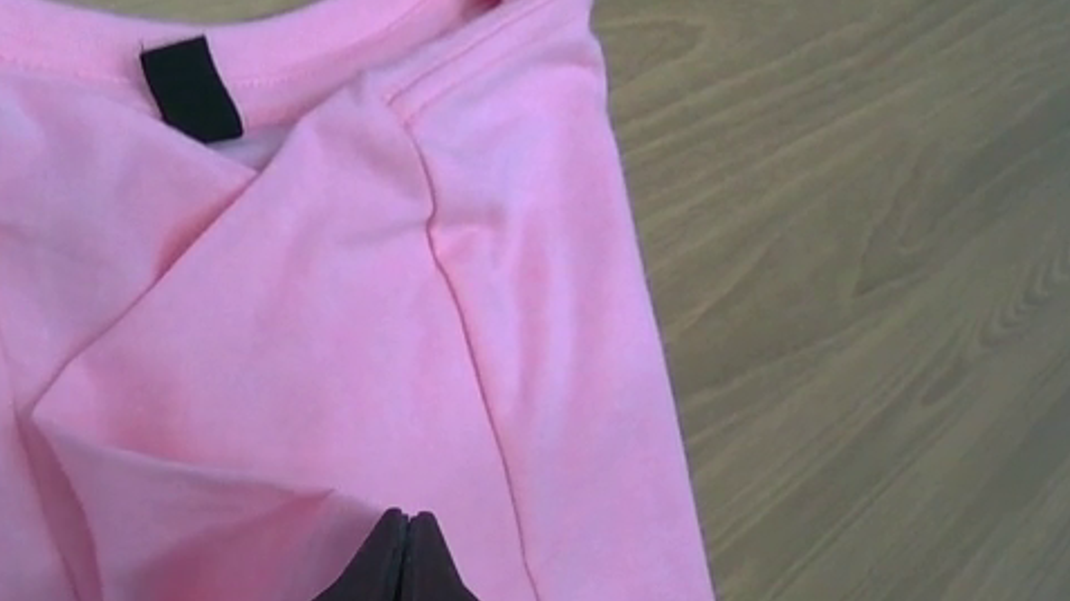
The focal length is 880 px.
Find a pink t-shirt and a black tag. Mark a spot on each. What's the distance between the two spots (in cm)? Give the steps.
Pink t-shirt: at (86, 380), depth ~ 16.1 cm
Black tag: at (185, 84), depth ~ 17.7 cm
Gap across the image ~ 6.2 cm
Depth gap = 17.7 - 16.1 = 1.6 cm
Total distance = sqrt(gap across the image**2 + depth gap**2) = sqrt(6.2**2 + 1.6**2) = 6.4 cm
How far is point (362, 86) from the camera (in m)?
0.186
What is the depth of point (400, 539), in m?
0.129
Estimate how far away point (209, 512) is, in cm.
16.7
